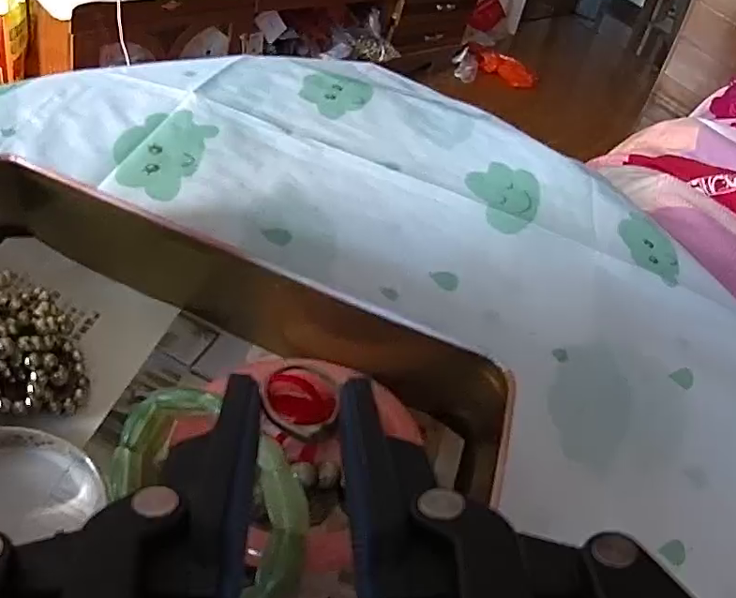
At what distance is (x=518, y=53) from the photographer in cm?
241.1

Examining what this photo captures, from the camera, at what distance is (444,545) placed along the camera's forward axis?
0.247 feet

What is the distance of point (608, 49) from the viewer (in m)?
3.15

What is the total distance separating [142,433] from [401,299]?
0.12 metres

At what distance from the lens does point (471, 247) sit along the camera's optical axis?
0.27m

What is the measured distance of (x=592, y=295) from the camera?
269 mm

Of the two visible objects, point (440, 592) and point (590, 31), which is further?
point (590, 31)

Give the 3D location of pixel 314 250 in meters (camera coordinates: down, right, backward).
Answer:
(-0.021, -0.023, -0.247)

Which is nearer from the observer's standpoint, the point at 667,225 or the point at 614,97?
the point at 667,225

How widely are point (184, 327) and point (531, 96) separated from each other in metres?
2.15

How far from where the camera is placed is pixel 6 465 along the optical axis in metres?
0.14

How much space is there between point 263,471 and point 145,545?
0.07 metres

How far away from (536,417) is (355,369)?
0.08 meters

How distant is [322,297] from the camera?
0.17 metres

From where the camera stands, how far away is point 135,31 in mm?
924

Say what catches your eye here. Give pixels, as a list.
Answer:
- red-threaded metal ring (301, 401)

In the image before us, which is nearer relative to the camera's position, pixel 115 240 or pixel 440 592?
pixel 440 592

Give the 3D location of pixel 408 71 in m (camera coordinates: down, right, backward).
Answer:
(-0.722, 0.142, -1.739)
